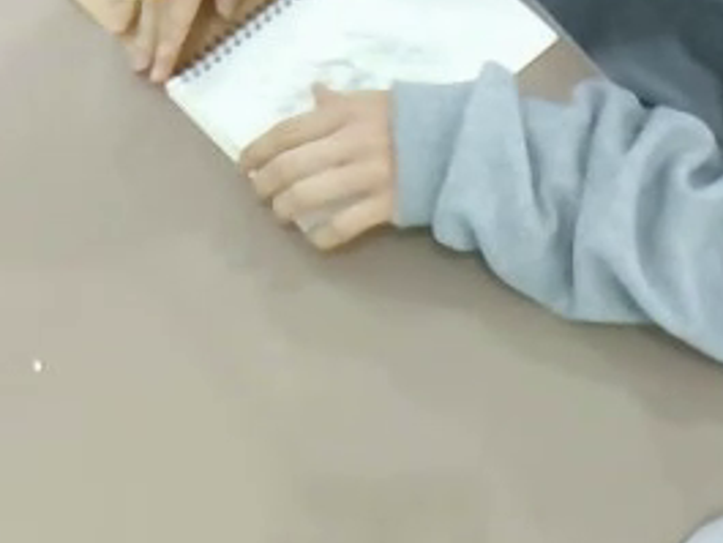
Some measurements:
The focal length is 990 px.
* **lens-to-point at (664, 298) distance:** 0.510 meters.
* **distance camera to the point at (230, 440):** 0.552 meters.
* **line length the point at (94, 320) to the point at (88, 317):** 0.004 meters.
